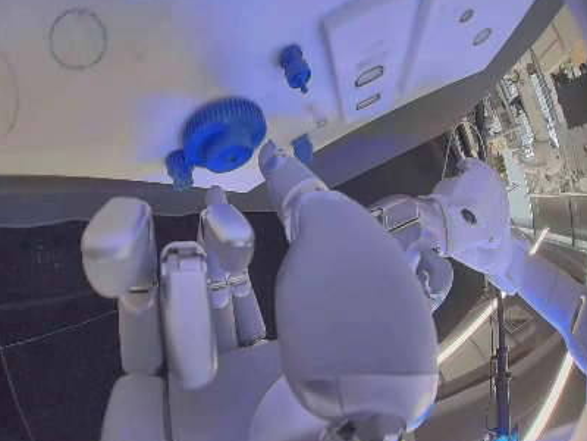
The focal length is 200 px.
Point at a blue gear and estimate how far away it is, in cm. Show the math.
Location: (222, 135)
Opposite edges: (193, 165), (254, 104)
Size in pixels = √((254 − 193)² + (165 − 104)²) = 86 px
Actual size ≈ 5.5 cm
Distance = focal length × actual size / size in pixels = 200 × 5.5 / 86 = 12.8 cm
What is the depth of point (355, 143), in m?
0.281
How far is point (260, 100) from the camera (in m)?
0.124
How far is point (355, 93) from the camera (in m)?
0.137
